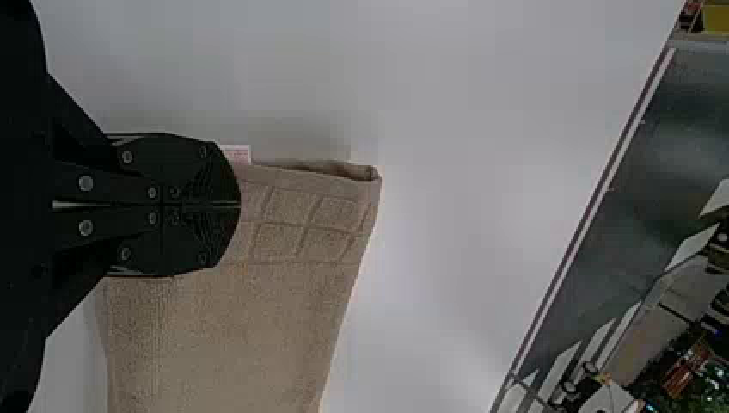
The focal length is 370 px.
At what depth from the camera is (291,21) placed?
0.614 feet

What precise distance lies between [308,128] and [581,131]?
33.3 centimetres

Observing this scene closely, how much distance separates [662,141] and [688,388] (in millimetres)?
8502

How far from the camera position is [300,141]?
0.723ft

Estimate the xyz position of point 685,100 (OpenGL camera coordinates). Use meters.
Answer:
(2.455, 0.799, -2.825)

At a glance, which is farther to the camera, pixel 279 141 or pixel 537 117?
pixel 537 117

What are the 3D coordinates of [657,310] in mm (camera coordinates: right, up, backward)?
(4265, -1541, -5367)

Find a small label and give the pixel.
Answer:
(234, 155)

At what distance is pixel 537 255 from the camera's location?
0.491m

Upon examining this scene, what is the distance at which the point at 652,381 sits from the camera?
7580 mm

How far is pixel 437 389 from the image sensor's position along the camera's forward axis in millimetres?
502

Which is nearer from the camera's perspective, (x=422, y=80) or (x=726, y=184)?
(x=422, y=80)

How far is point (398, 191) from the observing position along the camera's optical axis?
0.287 metres

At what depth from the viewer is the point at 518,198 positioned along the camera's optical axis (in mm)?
396

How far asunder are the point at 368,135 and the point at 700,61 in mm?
3565

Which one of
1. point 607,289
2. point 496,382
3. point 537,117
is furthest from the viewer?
point 607,289

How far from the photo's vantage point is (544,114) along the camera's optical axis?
0.352 meters

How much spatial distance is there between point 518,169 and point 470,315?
19.4 centimetres
